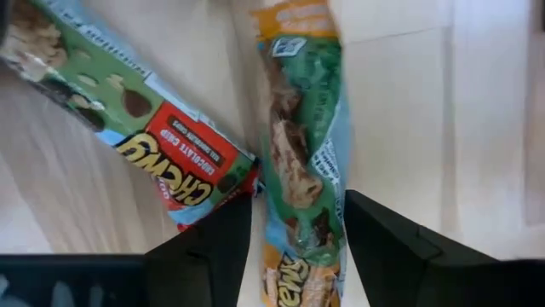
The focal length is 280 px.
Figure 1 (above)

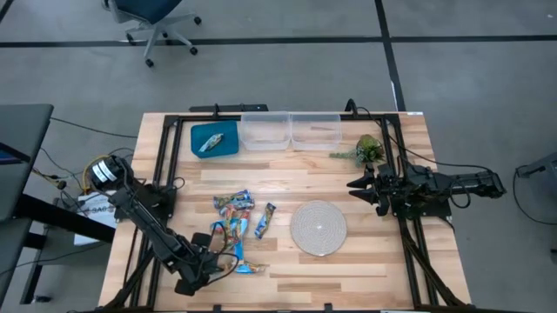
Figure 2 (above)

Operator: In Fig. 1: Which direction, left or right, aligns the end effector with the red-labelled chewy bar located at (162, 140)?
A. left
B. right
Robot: A.
